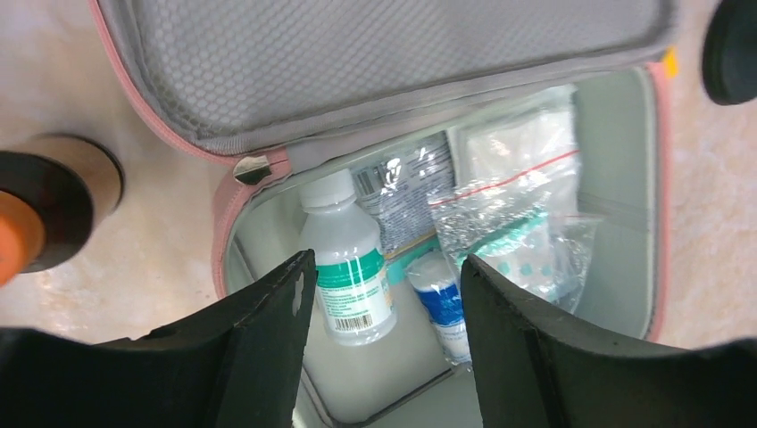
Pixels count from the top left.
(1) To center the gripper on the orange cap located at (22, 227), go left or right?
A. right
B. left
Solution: B. left
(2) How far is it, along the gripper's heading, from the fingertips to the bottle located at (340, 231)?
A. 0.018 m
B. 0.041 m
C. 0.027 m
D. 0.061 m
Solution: B. 0.041 m
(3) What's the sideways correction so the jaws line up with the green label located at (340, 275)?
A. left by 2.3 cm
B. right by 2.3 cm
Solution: A. left by 2.3 cm
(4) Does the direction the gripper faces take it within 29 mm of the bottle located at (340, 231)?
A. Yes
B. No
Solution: B. No
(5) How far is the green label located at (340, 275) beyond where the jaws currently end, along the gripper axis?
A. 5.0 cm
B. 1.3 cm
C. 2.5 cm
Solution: C. 2.5 cm
